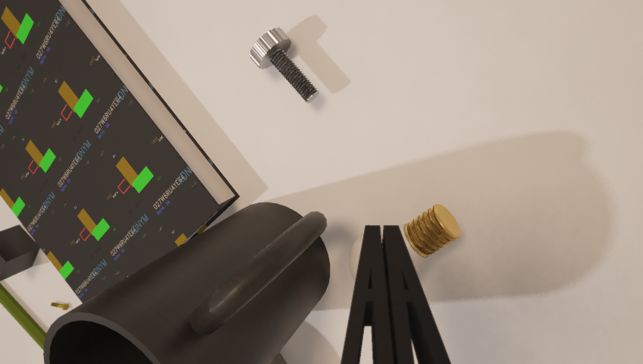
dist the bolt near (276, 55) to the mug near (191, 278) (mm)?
That's roughly 102 mm.
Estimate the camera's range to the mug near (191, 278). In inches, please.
Approximately 6 in.
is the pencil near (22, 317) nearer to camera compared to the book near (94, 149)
No
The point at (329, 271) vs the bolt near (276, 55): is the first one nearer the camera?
No
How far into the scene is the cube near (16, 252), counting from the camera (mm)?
Approximately 315 mm.
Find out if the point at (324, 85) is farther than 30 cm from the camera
No
